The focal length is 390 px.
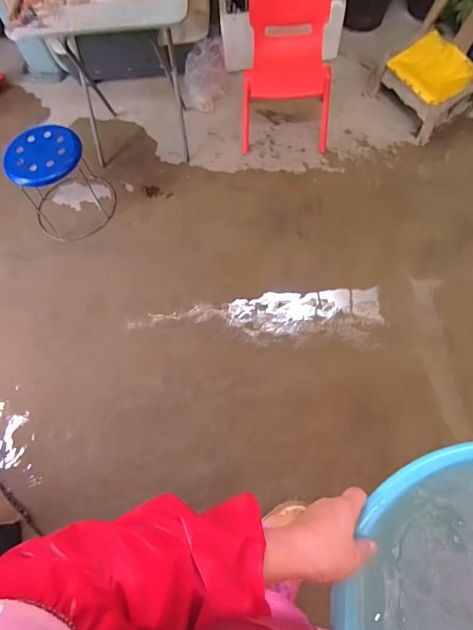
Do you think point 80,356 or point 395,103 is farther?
point 395,103

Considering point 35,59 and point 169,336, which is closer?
point 169,336

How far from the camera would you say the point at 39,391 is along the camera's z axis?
1292 mm

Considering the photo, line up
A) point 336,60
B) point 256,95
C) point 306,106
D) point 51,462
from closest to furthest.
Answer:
point 51,462 < point 256,95 < point 306,106 < point 336,60

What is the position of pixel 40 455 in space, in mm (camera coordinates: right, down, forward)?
(-635, 457, 1209)

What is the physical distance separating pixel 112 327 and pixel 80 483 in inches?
20.76

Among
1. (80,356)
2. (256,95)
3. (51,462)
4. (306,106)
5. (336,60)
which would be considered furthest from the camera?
(336,60)

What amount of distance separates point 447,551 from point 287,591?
0.943ft

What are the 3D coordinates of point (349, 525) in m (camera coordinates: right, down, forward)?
(0.104, 0.197, 0.349)

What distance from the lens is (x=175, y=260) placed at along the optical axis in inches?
59.57

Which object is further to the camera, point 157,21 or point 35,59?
point 35,59

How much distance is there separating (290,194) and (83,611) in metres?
1.557

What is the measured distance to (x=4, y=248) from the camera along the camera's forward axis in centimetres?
172.8

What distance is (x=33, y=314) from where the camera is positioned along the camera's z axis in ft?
4.604

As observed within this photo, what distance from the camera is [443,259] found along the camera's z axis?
140.9cm

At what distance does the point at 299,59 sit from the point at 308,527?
1.655 m

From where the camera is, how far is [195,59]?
1748mm

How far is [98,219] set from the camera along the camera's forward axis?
1579mm

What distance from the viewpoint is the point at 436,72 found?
160.0 centimetres

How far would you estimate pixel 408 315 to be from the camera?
4.550ft

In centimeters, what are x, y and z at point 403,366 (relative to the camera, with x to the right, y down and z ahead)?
(53.8, 17.1, 124.9)

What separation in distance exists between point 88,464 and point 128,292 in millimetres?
614

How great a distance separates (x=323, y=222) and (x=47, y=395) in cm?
118.3
